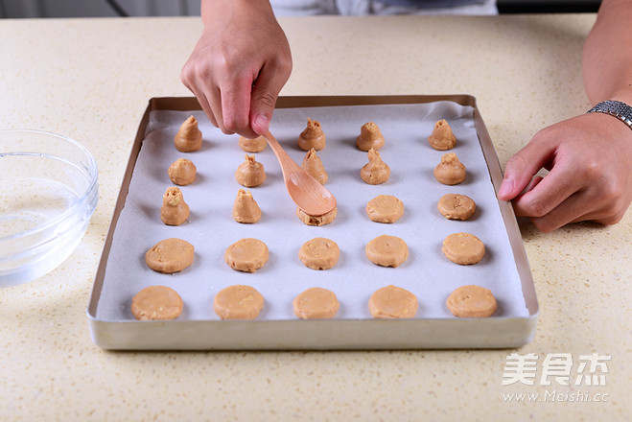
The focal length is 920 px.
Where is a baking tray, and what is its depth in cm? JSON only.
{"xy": [317, 329], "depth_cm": 56.3}
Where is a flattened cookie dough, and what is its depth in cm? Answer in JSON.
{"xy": [472, 302], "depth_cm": 59.8}
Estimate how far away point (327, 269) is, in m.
0.637
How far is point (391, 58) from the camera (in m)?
0.905
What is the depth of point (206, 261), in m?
0.644
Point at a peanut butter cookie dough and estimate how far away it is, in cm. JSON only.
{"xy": [156, 303], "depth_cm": 59.5}
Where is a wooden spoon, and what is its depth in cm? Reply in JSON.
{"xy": [301, 183], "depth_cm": 69.8}
